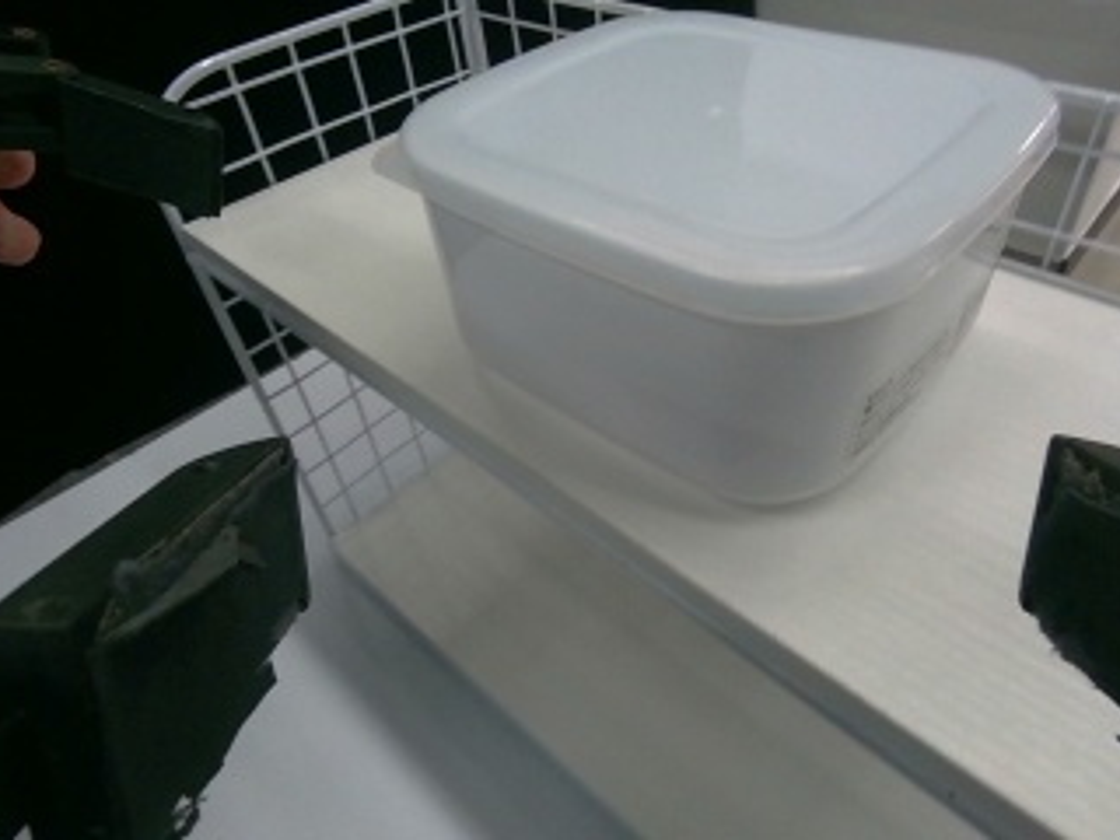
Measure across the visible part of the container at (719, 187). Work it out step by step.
True size ≈ 13.4 cm
Edges: (447, 94), (968, 326)
Size in pixels = √((968 − 447)² + (326 − 94)²) = 570 px
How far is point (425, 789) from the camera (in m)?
0.327
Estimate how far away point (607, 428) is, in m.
0.182
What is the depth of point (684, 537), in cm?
16.3
